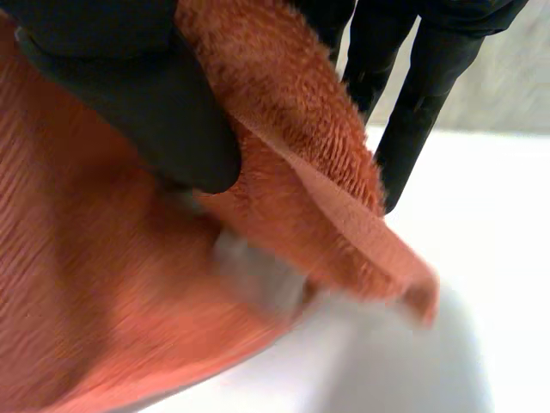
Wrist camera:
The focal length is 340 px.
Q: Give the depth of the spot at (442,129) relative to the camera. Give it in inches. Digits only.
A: 22.3
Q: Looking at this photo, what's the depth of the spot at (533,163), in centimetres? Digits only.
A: 36.9
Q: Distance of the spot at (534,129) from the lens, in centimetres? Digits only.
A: 49.7
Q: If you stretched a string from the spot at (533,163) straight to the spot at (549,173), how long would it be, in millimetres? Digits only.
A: 36
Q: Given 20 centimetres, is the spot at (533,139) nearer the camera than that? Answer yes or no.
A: no
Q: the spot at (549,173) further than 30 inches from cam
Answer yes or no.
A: no
